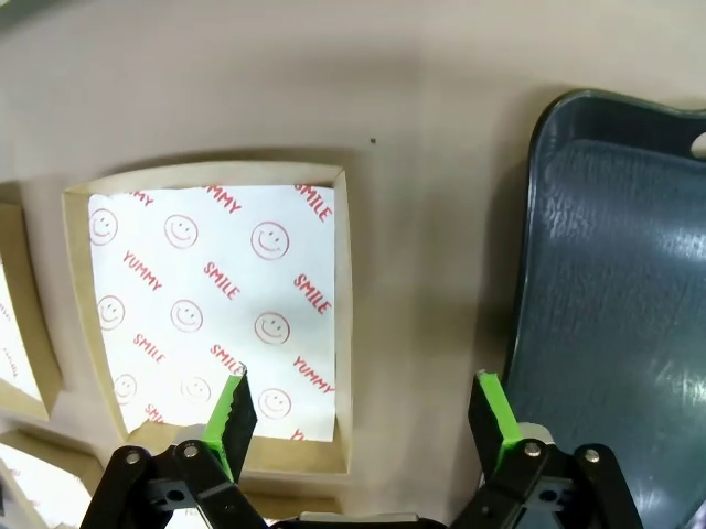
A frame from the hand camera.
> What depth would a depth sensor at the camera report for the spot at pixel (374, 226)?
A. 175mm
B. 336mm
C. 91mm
A
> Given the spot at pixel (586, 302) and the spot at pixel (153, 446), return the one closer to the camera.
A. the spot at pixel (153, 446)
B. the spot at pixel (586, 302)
B
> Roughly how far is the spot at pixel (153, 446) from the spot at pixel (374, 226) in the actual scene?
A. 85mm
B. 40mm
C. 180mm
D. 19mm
C
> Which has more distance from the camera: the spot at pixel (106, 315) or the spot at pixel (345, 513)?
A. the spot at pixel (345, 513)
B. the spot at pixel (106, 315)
A
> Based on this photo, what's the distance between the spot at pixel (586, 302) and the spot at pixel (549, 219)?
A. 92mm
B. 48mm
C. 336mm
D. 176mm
B
